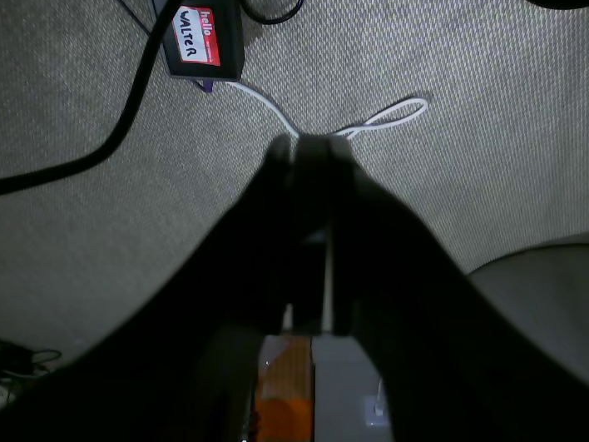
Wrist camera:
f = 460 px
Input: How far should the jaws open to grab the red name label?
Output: about 0.049 meters
